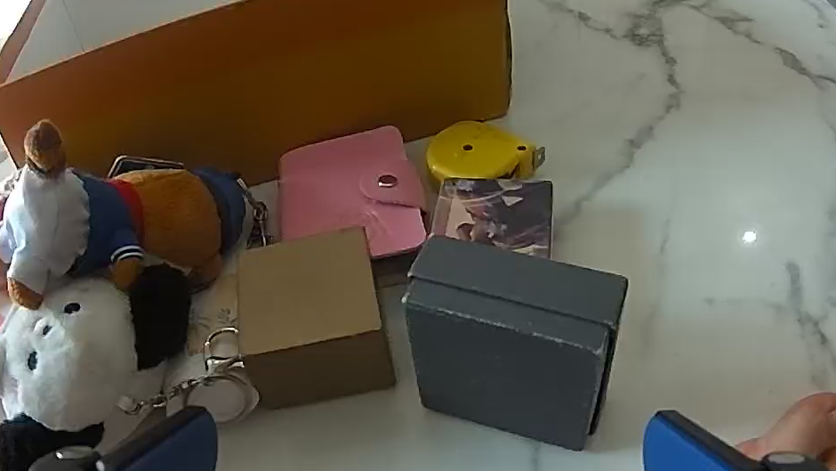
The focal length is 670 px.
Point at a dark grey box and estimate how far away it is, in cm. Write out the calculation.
Pixel: (510, 337)
Edges: (407, 319), (609, 365)
Apparent size = √((609 - 407)² + (365 - 319)²) = 207 px
Actual size ≈ 7.0 cm
Distance from the camera = focal length × actual size / apparent size = 670 × 7.0 / 207 = 22.7 cm
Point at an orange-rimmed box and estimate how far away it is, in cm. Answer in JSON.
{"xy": [233, 35], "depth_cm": 31.6}
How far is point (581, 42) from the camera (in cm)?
48.1
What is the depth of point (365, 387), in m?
0.27
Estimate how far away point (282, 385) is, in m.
0.26
